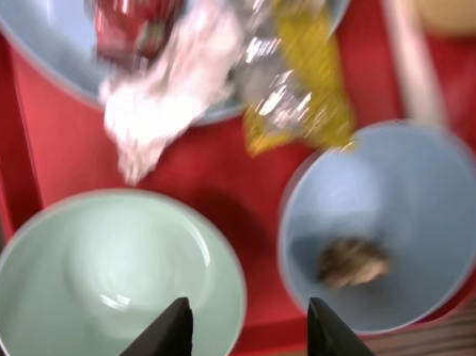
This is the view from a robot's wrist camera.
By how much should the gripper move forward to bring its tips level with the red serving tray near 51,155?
4.3 inches.

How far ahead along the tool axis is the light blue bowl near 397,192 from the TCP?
5.3 inches.

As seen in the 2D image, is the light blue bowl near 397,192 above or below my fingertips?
Above.

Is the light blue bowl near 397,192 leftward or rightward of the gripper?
Right.

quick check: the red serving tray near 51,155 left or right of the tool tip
Left.

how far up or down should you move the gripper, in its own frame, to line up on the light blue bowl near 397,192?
1.1 inches down.

